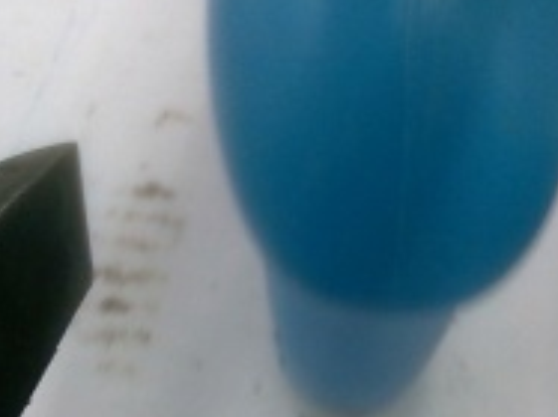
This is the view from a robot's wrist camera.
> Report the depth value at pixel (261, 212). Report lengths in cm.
approx. 8.7 cm
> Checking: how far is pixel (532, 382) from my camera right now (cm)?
approx. 21.8 cm
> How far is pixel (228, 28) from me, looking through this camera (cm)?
approx. 8.3 cm
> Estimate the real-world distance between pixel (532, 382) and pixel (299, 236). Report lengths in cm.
approx. 16.6 cm
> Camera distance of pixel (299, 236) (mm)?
approx. 85 mm
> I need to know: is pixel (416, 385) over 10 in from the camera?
no
